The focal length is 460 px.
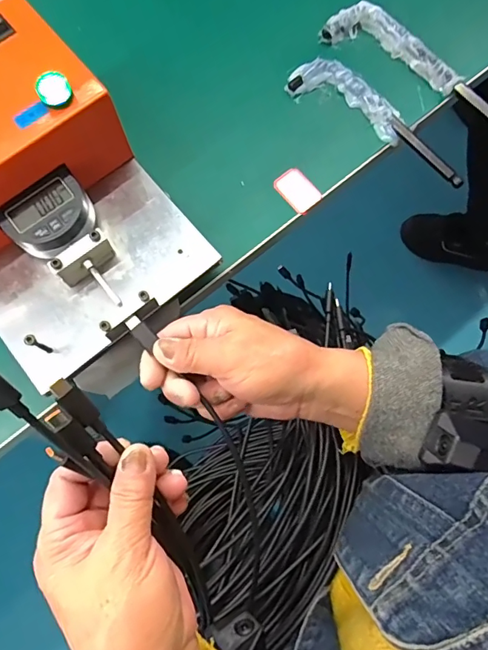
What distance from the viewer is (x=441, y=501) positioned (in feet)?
0.75

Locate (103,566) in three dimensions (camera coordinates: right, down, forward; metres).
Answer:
(-0.061, 0.105, 0.201)

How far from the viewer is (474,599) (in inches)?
7.04

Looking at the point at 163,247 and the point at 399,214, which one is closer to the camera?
the point at 163,247

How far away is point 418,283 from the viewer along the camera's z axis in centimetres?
121.1

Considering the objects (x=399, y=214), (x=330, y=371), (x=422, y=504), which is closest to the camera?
(x=422, y=504)

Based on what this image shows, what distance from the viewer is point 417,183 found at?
1.04m

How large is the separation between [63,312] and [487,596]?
27.6 cm

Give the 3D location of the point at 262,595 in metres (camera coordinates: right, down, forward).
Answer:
(0.013, 0.188, 0.322)

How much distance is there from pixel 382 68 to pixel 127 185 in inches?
9.71

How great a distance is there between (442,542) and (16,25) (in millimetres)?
378

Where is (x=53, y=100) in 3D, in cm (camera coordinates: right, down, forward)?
(-11.3, -13.3, 27.1)

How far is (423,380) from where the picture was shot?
0.27 m

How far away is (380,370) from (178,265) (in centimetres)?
15.0

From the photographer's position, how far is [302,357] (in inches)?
10.76

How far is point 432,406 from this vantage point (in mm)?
272

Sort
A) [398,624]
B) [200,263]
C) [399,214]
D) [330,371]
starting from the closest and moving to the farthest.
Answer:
[398,624]
[330,371]
[200,263]
[399,214]

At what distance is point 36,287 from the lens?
0.32 metres

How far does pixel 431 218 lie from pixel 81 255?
98.2 centimetres

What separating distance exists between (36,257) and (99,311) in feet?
0.20

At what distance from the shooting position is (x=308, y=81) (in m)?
0.38

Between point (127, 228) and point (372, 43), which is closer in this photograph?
point (127, 228)
